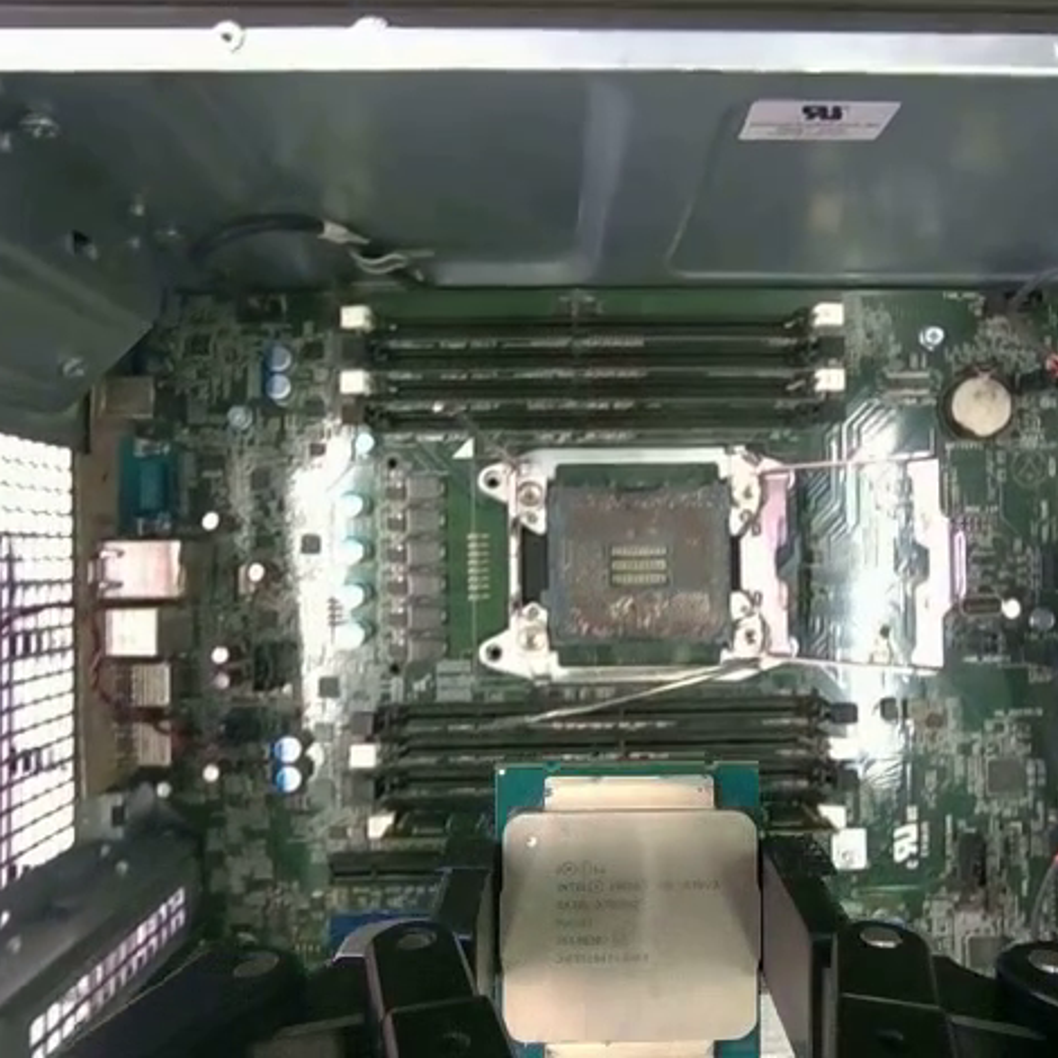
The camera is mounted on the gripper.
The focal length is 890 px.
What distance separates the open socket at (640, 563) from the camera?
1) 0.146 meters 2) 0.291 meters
2) 0.291 meters
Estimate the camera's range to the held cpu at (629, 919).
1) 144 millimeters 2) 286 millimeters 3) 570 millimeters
1) 144 millimeters
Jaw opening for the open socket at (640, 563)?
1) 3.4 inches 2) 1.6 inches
1) 3.4 inches
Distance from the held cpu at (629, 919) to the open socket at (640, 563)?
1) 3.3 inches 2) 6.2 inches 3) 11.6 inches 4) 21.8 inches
2) 6.2 inches
